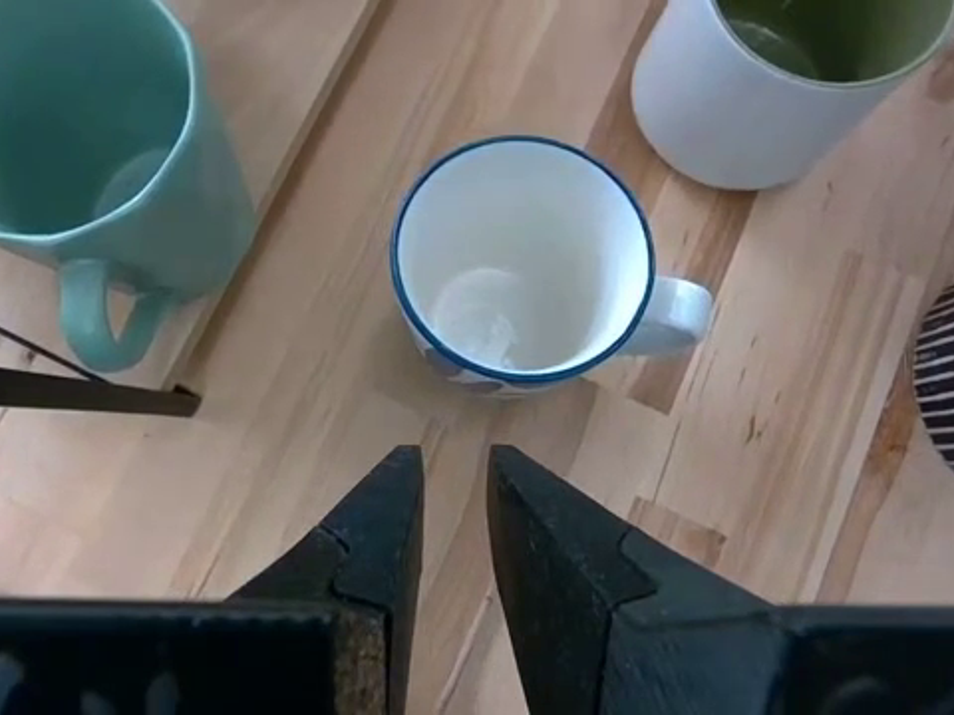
- If the teal mug at x=68, y=151 and the white mug at x=744, y=116 were packed into a tray keeping their left-to-right order from the photo, which end would the white mug at x=744, y=116 go in, left or right?
A) right
B) left
- A)
- Moving leftward in the image from the teal mug at x=68, y=151, is the gripper heading toward or away from the white mug at x=744, y=116?
A) away from
B) toward
- A)
